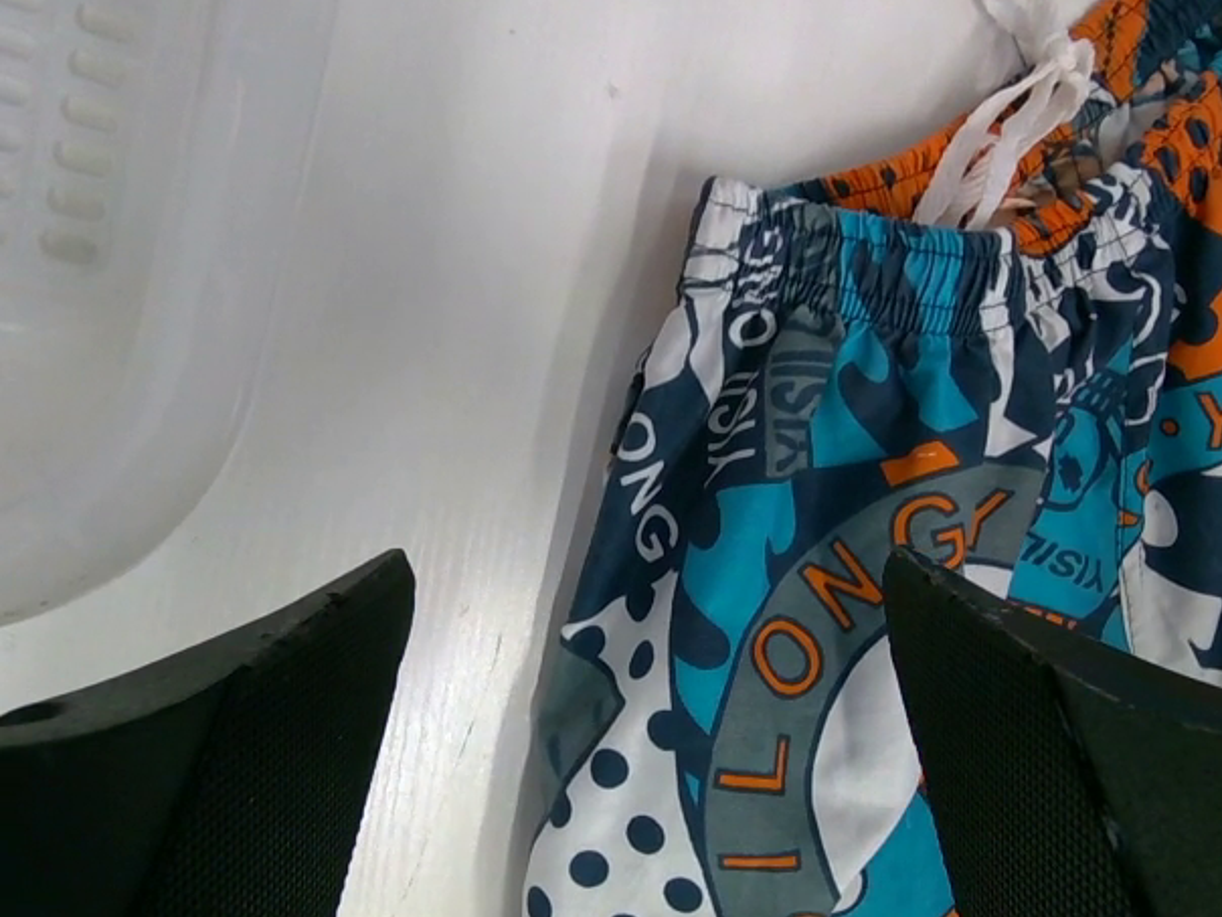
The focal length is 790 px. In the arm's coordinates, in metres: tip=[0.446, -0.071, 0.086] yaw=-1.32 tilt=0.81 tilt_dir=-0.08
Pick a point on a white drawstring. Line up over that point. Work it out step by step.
White drawstring: pixel (978, 164)
Going straight down, the gripper lands at: (613, 545)
Gap right in the picture ≈ 0.086 m
Gap up in the picture ≈ 0.083 m
Picture right, in the arm's axes = (cos(yaw), sin(yaw)) = (cos(-1.32), sin(-1.32)) = (0.248, -0.969)
Picture up, in the arm's axes = (-sin(yaw), cos(yaw)) = (0.969, 0.248)
Move = gap right × picture right + gap up × picture up = 0.086 × (0.248, -0.969) + 0.083 × (0.969, 0.248) = (0.102, -0.063) m
New position = tip + move = (0.446, -0.071) + (0.102, -0.063) = (0.548, -0.134) m
Distance to move = √(0.102² + (-0.063)²) = 0.120 m
Already lined up (within 0.02 m)? 0.120 ≥ 0.02, so no
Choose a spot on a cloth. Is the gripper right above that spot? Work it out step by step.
Cloth: pixel (1044, 401)
Going straight down, the gripper lands at: (613, 545)
Gap right in the picture ≈ 0.098 m
Gap up in the picture ≈ 0.030 m
Picture right, in the arm's axes = (cos(yaw), sin(yaw)) = (cos(-1.32), sin(-1.32)) = (0.248, -0.969)
Picture up, in the arm's axes = (-sin(yaw), cos(yaw)) = (0.969, 0.248)
Move = gap right × picture right + gap up × picture up = 0.098 × (0.248, -0.969) + 0.030 × (0.969, 0.248) = (0.053, -0.088) m
New position = tip + move = (0.446, -0.071) + (0.053, -0.088) = (0.499, -0.159) m
Distance to move = √(0.053² + (-0.088)²) = 0.103 m
Lined up (within 0.02 m)? 0.103 ≥ 0.02, so no
